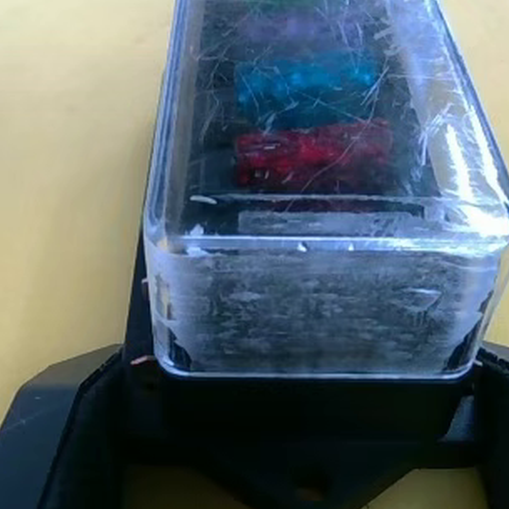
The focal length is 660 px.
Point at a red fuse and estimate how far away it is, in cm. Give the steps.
Pixel: (336, 159)
Edges: (237, 156), (389, 156)
Size in the image = 389 - 237 = 152 px
Physical size ≈ 1.7 cm
Distance = focal length · physical size / size in the image = 660 · 1.7 / 152 = 7.4 cm
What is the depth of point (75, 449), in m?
0.069
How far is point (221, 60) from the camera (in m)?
0.092
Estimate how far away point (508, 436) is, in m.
0.080
